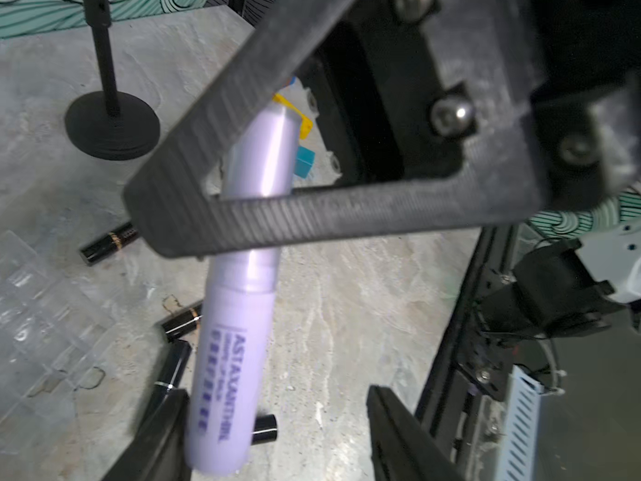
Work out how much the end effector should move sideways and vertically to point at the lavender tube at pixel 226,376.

left 1.3 cm; up 2.7 cm

